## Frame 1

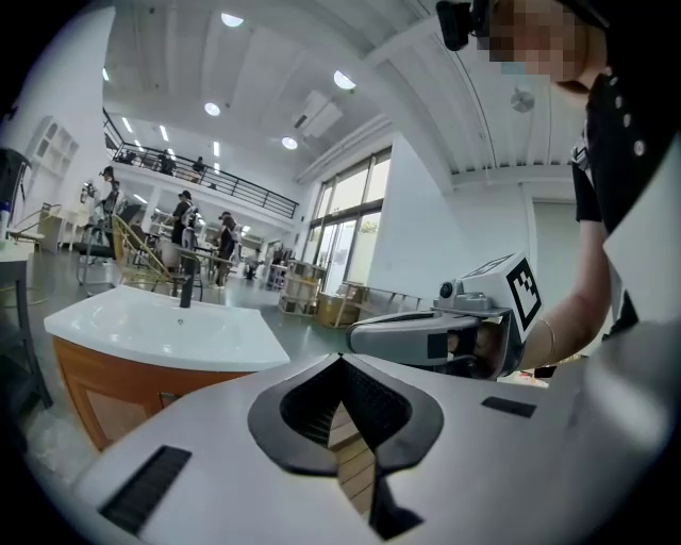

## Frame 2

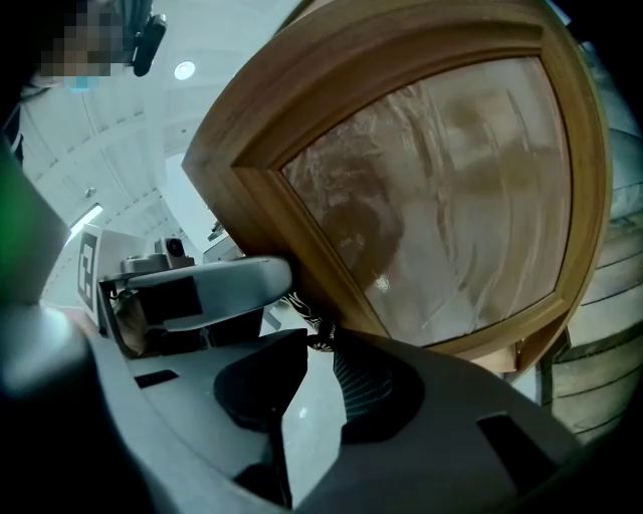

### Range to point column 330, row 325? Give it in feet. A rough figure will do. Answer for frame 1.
It's 8ft away.

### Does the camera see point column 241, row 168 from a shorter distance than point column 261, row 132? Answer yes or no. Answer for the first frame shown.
no

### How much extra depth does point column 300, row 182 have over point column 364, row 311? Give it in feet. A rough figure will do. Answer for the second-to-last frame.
by 11ft

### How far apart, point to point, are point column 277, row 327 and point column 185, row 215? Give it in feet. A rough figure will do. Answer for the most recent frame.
10ft or so.

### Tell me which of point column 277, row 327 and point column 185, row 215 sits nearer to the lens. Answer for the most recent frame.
Should be point column 277, row 327.

